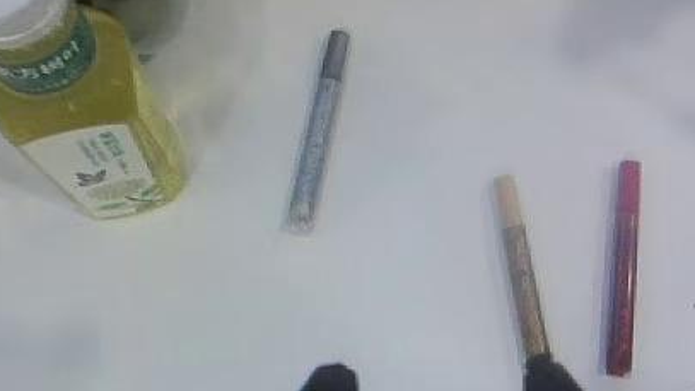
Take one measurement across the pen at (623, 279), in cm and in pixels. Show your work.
Physical span ≈ 12.7 cm
Opposite edges: (618, 376), (631, 161)
Span in the image = sqrt((631 - 618)^2 + (376 - 161)^2) = 215 px
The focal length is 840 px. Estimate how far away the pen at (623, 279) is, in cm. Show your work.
Distance from the camera = focal length * physical span / span in the image = 840 * 12.7 / 215 = 49.6 cm
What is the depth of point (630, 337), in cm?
47.3
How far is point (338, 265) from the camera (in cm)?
47.5
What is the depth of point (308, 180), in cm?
47.9
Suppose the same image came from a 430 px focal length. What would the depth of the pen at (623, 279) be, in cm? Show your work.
Distance from the camera = focal length * physical span / span in the image = 430 * 12.7 / 215 = 25.4 cm
